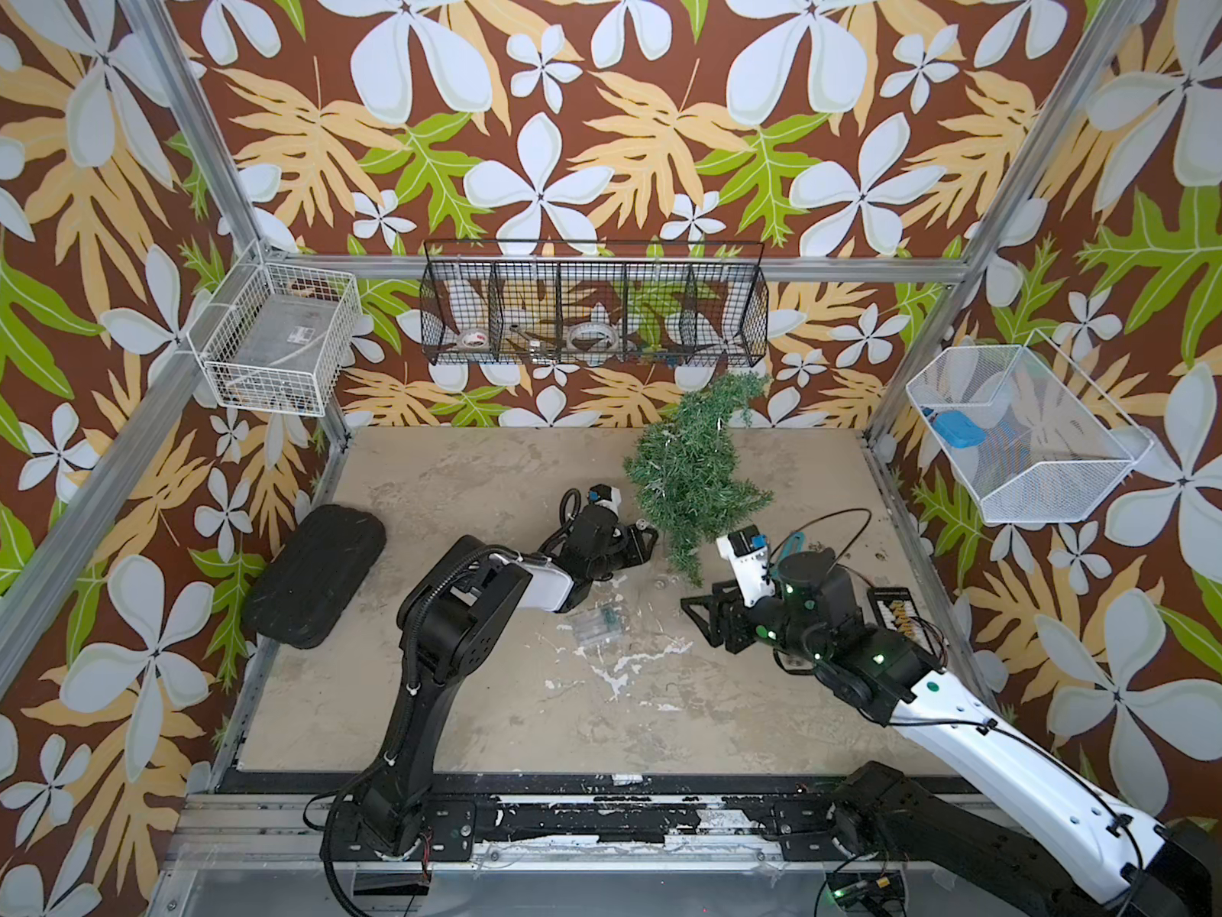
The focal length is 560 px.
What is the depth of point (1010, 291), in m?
0.885
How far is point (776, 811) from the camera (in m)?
0.770
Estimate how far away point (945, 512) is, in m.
1.041
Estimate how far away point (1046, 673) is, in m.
0.811
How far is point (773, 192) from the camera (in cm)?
87.0
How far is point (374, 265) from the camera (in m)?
0.932
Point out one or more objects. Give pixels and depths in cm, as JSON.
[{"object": "black wire basket", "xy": [496, 299], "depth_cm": 98.1}, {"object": "blue object in basket", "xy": [960, 432], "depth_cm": 86.7}, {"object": "black oval pad", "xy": [304, 589], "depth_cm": 91.8}, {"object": "clear battery box", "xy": [606, 624], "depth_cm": 94.3}, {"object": "black base rail", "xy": [369, 820], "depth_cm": 65.6}]
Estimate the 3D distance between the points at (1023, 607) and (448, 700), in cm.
84.9
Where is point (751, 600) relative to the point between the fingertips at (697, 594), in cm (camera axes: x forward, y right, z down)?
-9.2, 4.7, -1.0
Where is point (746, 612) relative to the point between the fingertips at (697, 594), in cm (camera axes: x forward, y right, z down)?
-9.7, 3.9, 0.4
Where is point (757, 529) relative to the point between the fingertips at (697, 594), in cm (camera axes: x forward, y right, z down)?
-9.0, 5.4, -9.6
